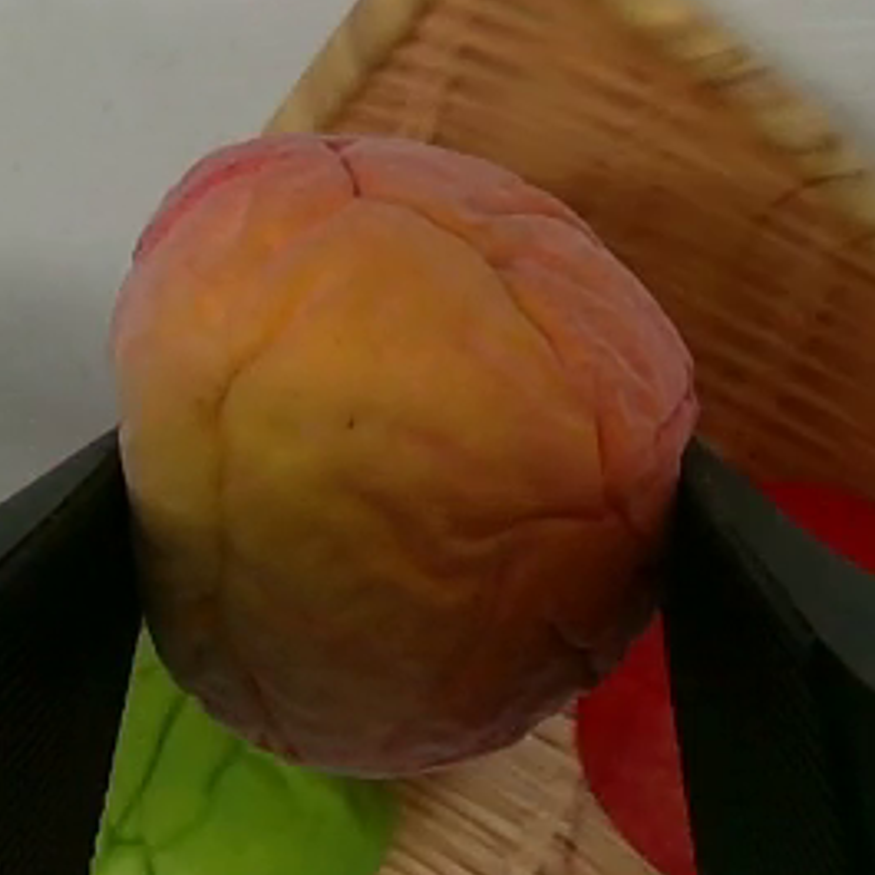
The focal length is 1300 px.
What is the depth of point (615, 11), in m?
0.202
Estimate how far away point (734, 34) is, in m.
0.230
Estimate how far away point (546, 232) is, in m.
0.132
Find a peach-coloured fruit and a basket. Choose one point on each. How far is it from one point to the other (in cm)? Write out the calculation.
Peach-coloured fruit: pixel (411, 404), depth ≈ 11.5 cm
Basket: pixel (513, 41), depth ≈ 21.3 cm
Gap in the image plane ≈ 5.4 cm
Depth gap = 21.3 − 11.5 = 9.8 cm
Straight-line distance = √(gap in the image plane² + depth gap²) = √(5.4² + 9.8²) = 11.2 cm
